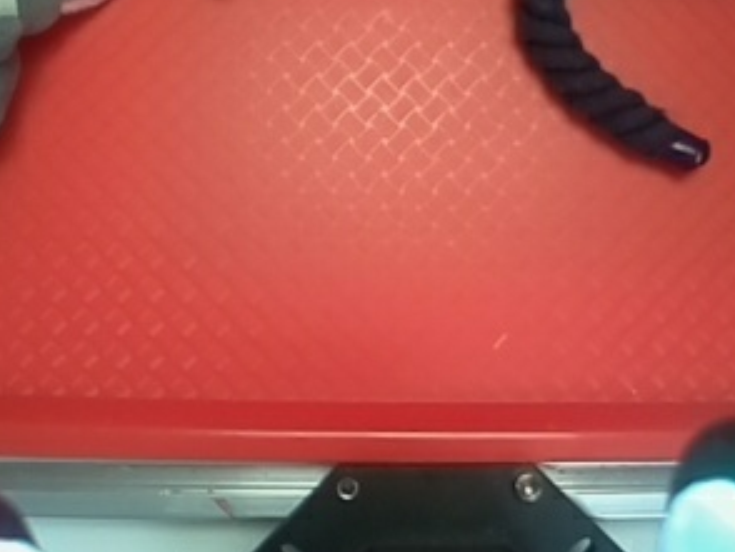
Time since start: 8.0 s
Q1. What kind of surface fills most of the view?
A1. A shiny red textured surface

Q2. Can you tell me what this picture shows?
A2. It's a close view of a red, woven-textured surface with a dark, rope-like twisted object at the upper right, a grey item at the upper left corner, and a metal rail and black bolted part along the bottom.

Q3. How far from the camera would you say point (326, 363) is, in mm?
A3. ~282 mm.

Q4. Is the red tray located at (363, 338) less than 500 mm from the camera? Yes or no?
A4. Yes.

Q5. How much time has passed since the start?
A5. 8.0 seconds have passed since the start.

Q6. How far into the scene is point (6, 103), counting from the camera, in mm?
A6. ~264 mm.

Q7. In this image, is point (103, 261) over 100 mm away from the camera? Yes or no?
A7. Yes.

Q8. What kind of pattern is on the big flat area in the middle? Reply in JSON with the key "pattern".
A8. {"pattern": "woven crisscross"}

